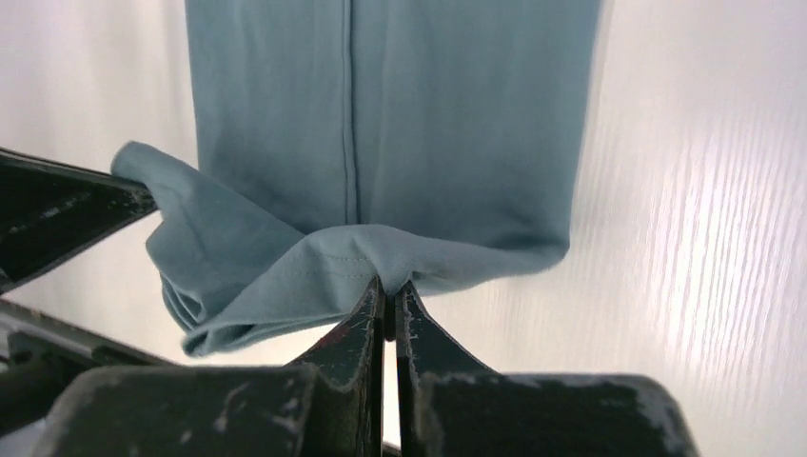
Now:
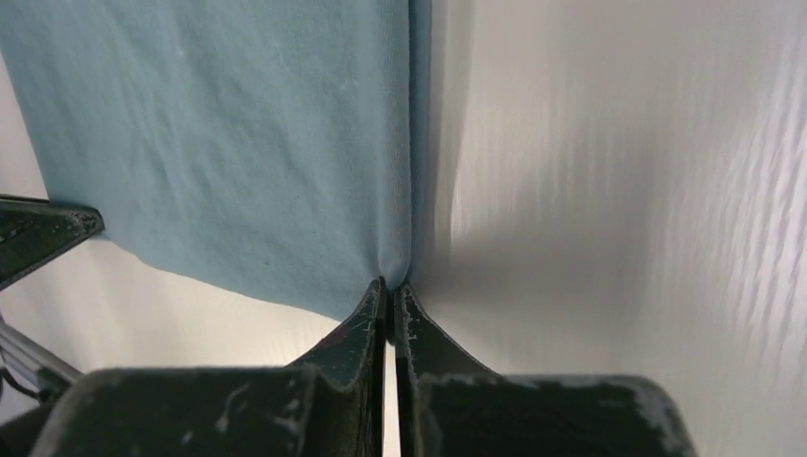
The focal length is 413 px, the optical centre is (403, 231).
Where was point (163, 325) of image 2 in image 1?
hidden
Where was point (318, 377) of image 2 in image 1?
on the gripper
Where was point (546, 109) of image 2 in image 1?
[658, 53]
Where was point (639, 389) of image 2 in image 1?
on the gripper
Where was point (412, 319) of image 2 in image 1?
on the gripper
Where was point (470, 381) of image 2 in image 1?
on the gripper
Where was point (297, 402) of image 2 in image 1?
on the gripper
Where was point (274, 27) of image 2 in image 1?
out of view
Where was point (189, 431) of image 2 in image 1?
on the gripper
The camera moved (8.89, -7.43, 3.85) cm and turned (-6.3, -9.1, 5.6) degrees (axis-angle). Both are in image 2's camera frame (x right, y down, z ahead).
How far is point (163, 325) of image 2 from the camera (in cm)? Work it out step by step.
Match in image 1: hidden, so can't triangulate
Estimated depth ≈ 28.3 cm
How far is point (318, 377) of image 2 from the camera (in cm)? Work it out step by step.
Match in image 1: it moves with the camera, so can't triangulate
Estimated depth ≈ 3.5 cm
